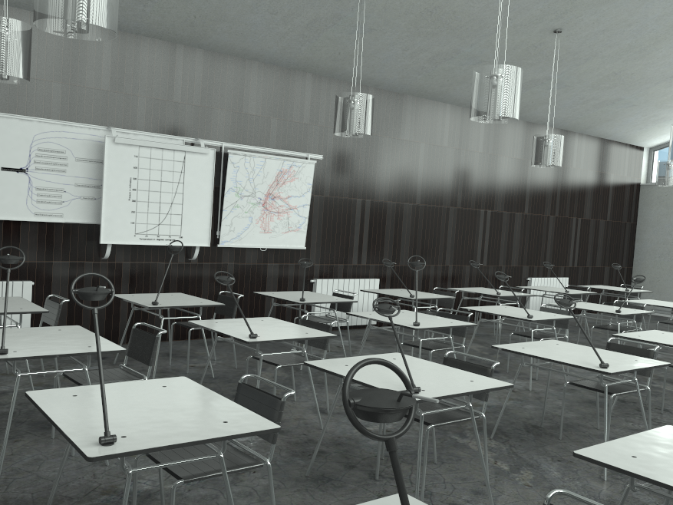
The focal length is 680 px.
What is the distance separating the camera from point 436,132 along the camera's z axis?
9.81 meters

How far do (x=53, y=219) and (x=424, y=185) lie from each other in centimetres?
507

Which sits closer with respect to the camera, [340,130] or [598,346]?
[340,130]

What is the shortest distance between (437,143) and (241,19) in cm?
375

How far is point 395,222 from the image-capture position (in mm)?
9463

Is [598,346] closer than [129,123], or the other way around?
[129,123]

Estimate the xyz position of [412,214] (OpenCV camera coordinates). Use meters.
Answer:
(1.08, -0.54, 9.64)

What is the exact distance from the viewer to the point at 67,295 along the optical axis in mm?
6919

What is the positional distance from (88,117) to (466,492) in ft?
17.3

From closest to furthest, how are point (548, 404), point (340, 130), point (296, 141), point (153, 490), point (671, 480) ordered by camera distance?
point (671, 480)
point (153, 490)
point (548, 404)
point (340, 130)
point (296, 141)

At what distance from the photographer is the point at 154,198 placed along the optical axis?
7143mm

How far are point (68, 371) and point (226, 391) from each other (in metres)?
1.96

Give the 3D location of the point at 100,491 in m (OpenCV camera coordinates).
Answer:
(-1.20, 1.22, 3.50)

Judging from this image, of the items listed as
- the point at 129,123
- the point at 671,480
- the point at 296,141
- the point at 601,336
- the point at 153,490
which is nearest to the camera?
the point at 671,480

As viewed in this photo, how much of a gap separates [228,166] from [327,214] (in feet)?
5.22

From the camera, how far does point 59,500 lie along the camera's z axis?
337cm

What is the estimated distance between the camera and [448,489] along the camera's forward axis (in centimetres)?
374

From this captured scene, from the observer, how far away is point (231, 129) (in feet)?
25.8

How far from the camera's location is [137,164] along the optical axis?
7.02 meters

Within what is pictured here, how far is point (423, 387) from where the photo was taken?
10.7 ft

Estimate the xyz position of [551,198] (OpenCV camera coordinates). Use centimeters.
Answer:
(368, -93, 1154)

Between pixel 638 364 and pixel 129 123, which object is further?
pixel 129 123

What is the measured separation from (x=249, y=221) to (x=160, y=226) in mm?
1138
